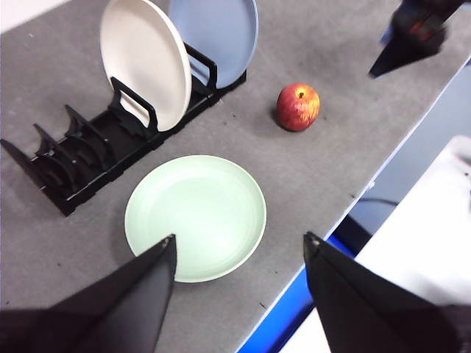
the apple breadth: 7.1 cm
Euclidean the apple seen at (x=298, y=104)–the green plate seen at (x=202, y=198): 21.8 cm
